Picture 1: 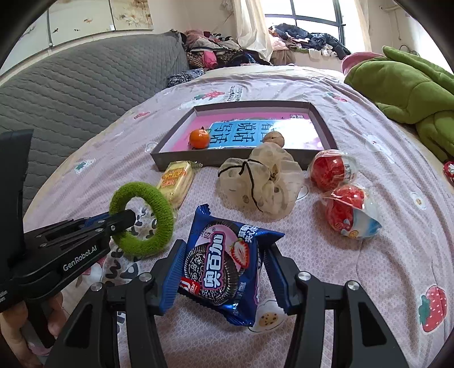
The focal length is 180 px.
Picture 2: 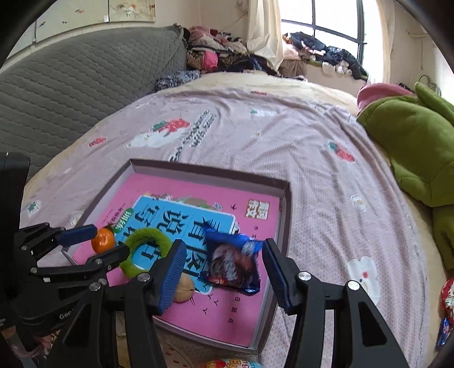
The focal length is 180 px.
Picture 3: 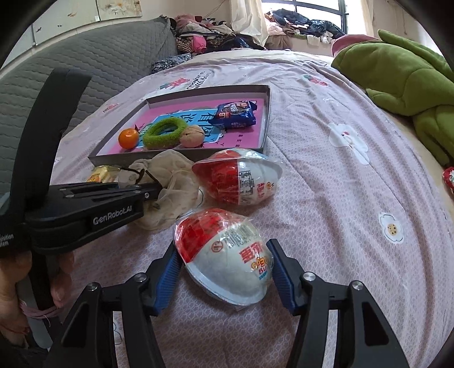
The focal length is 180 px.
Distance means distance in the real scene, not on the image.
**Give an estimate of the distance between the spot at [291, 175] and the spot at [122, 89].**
About 113.3 cm, straight-line.

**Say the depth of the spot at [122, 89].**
Around 78.0 cm.

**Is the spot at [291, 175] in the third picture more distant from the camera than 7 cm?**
yes

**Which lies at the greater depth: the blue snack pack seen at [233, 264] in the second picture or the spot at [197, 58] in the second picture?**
I'd go with the spot at [197, 58] in the second picture.

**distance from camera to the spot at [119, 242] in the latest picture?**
Approximately 14.4 cm.

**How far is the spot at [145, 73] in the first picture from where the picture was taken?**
It's 86.1 cm away.

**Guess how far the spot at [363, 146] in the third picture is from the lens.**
Approximately 18.6 cm.

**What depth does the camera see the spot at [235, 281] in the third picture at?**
Estimated at 8.7 cm.

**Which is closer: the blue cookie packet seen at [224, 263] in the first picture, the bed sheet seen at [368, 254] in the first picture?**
That would be the blue cookie packet.

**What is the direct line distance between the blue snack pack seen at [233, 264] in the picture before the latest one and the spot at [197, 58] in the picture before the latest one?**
Roughly 174.2 cm in a straight line.

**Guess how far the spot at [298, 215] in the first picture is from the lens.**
Roughly 17.1 cm from the viewpoint.

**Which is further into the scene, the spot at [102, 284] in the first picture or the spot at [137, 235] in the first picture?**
the spot at [137, 235] in the first picture

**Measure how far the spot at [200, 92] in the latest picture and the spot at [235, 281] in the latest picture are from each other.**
Around 37.4 cm, point to point.

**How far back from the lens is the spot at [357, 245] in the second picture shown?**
Looks like 18.8 cm.

